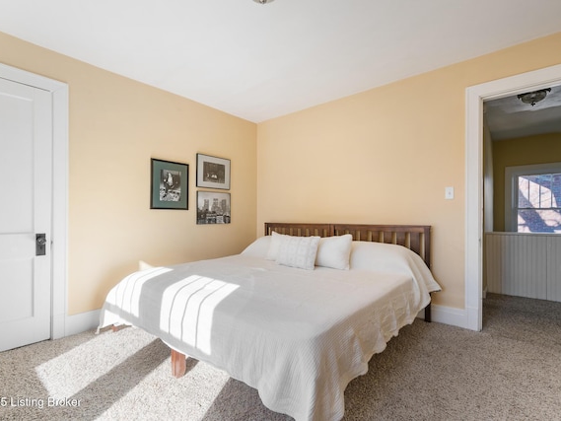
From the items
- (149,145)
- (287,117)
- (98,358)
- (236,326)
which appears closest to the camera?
(236,326)

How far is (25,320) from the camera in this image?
2.32m

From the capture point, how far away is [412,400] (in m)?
1.59

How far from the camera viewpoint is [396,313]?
6.56 feet

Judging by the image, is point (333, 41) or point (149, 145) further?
point (149, 145)

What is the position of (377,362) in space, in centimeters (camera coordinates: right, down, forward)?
(69, 109, 200)

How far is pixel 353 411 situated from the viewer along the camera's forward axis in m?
1.51

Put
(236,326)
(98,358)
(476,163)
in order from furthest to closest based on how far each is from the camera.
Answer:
1. (476,163)
2. (98,358)
3. (236,326)

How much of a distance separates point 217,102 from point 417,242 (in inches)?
111

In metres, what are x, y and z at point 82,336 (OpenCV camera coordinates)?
(-1.72, 1.10, 2.48)

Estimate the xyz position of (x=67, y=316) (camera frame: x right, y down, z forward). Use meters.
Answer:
(-1.88, 0.94, 2.52)

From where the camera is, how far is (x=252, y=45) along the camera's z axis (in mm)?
2349

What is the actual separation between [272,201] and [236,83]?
5.63 feet

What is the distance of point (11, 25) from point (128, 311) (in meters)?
2.30

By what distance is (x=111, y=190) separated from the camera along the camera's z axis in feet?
9.12

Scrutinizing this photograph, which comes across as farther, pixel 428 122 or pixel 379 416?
pixel 428 122

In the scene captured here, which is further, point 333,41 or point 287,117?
point 287,117

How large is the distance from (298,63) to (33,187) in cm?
251

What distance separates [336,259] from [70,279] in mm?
2400

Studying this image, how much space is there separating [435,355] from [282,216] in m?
2.47

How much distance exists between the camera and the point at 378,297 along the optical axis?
1.83 meters

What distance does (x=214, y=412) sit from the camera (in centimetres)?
153

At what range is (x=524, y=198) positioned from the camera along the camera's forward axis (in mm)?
4989
